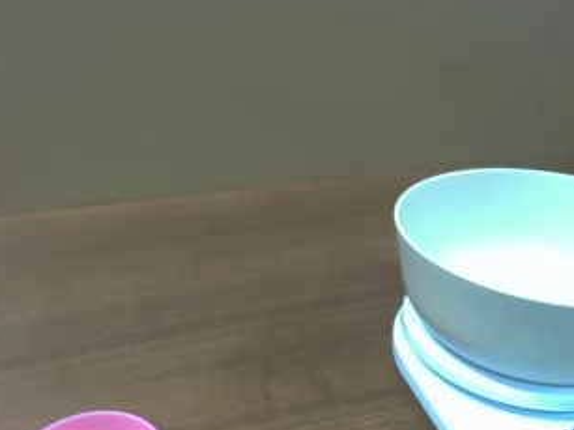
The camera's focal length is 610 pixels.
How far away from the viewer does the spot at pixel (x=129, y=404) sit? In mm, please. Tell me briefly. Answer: The spot at pixel (x=129, y=404) has a depth from the camera of 352 mm.
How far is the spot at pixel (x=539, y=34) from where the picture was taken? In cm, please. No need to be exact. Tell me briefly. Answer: The estimated depth of the spot at pixel (x=539, y=34) from the camera is 65 cm.
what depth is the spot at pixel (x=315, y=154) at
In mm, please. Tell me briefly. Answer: The z-distance from the camera to the spot at pixel (x=315, y=154) is 644 mm.
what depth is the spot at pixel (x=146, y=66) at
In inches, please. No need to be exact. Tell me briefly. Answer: Seen from the camera, the spot at pixel (x=146, y=66) lies at a depth of 22 in.
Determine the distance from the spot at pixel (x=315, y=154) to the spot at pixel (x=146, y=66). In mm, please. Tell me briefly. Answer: Straight-line distance, the spot at pixel (x=315, y=154) to the spot at pixel (x=146, y=66): 191 mm.
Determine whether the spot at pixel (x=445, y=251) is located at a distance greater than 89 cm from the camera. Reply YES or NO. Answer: NO.
